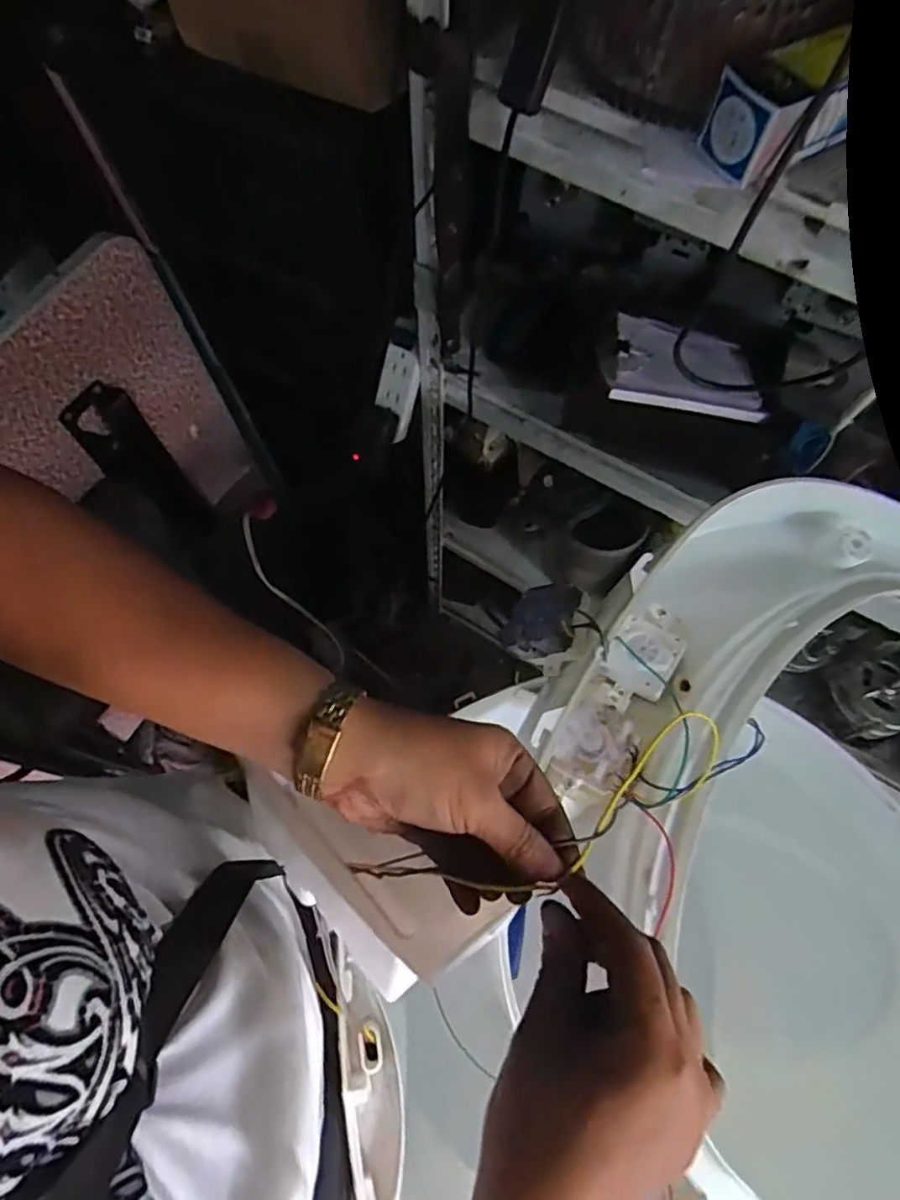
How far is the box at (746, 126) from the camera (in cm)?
34.5
